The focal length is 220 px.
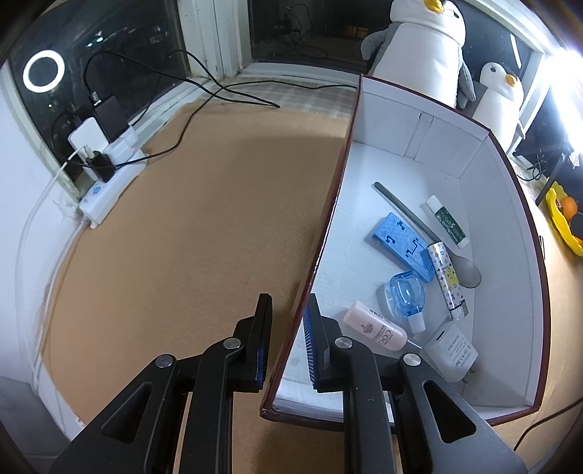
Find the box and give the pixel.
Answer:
(510, 226)

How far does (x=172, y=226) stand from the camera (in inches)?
8.55

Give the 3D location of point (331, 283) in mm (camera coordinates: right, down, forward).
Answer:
(37, 35, 187)

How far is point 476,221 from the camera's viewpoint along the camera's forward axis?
0.664 feet

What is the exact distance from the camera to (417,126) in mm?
225

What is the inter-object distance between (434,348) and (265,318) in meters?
0.15

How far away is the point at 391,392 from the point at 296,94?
0.45m

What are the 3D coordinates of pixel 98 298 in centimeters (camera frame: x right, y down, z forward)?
(-20.7, 6.1, 17.5)

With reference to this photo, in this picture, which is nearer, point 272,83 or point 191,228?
point 191,228

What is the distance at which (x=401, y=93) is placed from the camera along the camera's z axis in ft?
0.64

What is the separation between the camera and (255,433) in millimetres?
128

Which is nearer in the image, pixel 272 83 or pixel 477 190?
pixel 477 190

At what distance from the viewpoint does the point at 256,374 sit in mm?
67

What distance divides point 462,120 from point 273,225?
0.27 metres

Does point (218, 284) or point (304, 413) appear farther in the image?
point (218, 284)

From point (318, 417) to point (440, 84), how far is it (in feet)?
1.37

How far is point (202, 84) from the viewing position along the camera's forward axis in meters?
0.39

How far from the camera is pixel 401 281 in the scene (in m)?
0.17
